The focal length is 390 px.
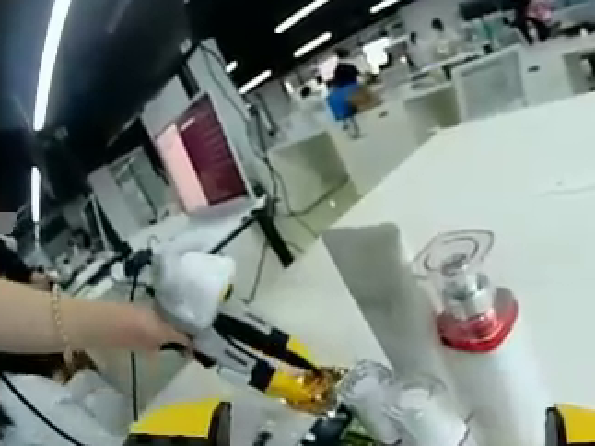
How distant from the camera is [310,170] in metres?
3.94

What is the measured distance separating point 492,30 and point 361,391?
5.46 meters

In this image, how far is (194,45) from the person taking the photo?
0.56m

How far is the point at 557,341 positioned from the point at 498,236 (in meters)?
0.22

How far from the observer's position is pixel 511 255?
413mm

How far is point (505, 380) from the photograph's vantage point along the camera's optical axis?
0.17 meters

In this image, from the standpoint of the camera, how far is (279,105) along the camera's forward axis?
537.5 centimetres

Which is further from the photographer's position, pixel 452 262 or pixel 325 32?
pixel 325 32

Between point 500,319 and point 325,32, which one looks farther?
point 325,32

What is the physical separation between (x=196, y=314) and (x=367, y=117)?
2740mm

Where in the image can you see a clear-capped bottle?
[430,435]

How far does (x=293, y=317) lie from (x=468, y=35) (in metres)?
5.46

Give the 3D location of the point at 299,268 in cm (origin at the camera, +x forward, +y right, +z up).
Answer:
(73.5, 0.3, -8.5)

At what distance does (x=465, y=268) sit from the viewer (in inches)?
6.35

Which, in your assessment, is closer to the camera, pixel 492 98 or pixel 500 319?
pixel 500 319

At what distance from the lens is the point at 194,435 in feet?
0.29

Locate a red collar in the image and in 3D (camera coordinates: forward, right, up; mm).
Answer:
[476,327], at (166, 83, -50)

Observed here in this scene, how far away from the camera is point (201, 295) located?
34.8 centimetres

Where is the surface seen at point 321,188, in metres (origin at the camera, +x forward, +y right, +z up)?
(4.023, 0.246, 0.352)
